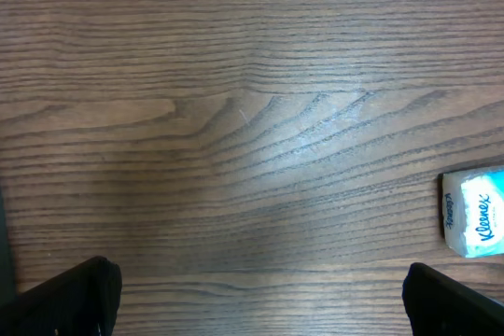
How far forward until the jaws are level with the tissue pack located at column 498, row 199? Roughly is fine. 9 cm
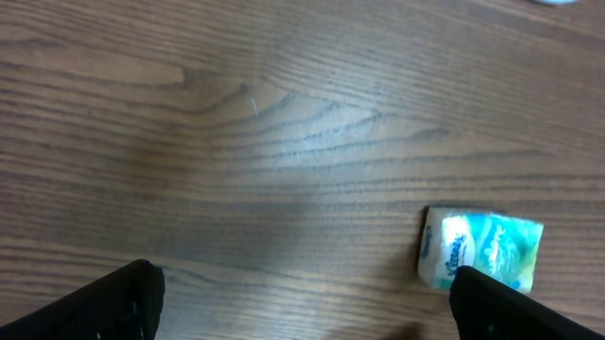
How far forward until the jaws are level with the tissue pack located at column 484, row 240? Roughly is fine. 9 cm
